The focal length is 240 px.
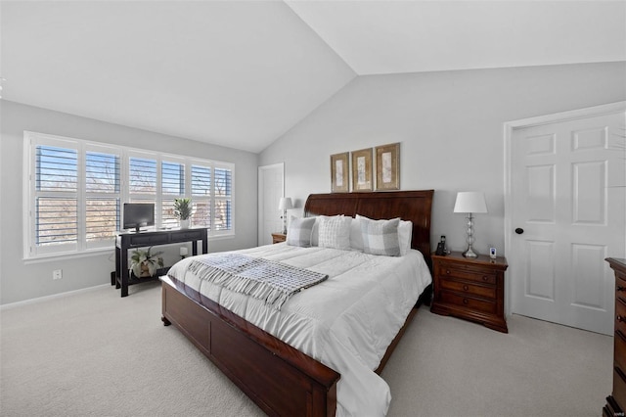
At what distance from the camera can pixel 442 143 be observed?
3.10m

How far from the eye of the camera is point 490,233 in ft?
9.21

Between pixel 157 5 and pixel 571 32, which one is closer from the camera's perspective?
pixel 571 32

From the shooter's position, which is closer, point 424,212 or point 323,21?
point 323,21

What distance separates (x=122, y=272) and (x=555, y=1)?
5064 mm

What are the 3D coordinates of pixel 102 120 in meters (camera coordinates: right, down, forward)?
(-3.08, -1.28, 3.55)

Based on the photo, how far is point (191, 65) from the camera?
2934mm

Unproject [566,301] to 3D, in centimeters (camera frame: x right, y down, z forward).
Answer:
(257, 95, 246)

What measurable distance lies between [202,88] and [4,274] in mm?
3268

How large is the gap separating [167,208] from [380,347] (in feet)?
13.6

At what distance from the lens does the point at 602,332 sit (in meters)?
2.30

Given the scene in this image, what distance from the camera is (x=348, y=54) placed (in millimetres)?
3084

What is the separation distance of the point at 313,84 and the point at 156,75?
2.12 metres

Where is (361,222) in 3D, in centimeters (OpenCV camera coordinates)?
(61, 18, 305)

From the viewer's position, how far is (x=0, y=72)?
2.52 metres

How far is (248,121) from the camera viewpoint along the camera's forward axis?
4.33 metres

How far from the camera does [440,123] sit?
3.11 metres

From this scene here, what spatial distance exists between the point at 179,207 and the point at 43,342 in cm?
224

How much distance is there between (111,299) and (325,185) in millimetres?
3468

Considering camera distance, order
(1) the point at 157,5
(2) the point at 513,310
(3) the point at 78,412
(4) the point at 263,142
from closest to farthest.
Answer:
(3) the point at 78,412, (1) the point at 157,5, (2) the point at 513,310, (4) the point at 263,142

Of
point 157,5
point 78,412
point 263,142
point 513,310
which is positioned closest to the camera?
point 78,412

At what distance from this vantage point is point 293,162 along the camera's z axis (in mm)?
4852

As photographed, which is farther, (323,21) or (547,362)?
(323,21)
